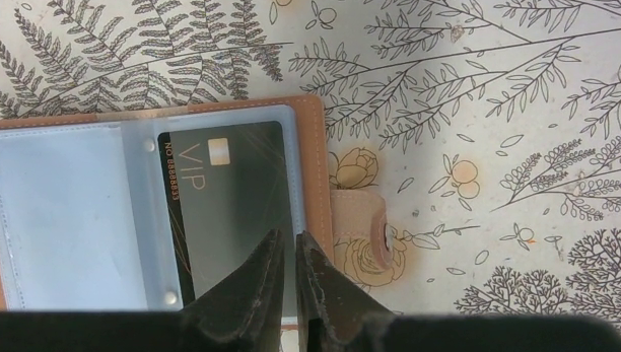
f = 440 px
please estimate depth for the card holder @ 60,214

7.1 inches

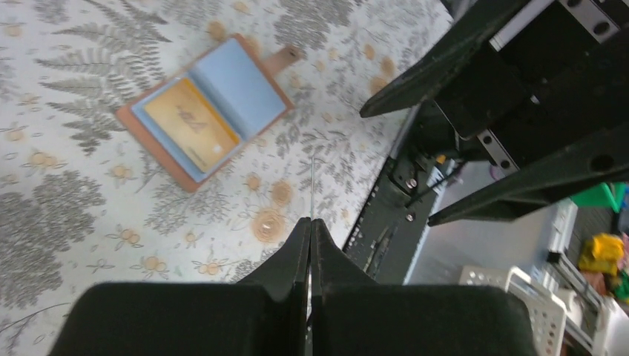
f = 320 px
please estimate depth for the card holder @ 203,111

13.0 inches

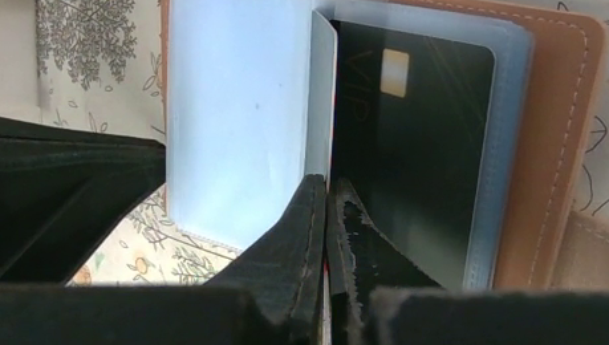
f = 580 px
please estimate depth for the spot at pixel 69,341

1.3 inches

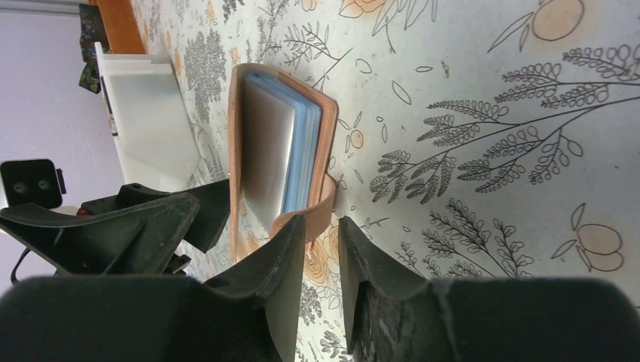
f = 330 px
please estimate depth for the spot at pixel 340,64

6.2 inches

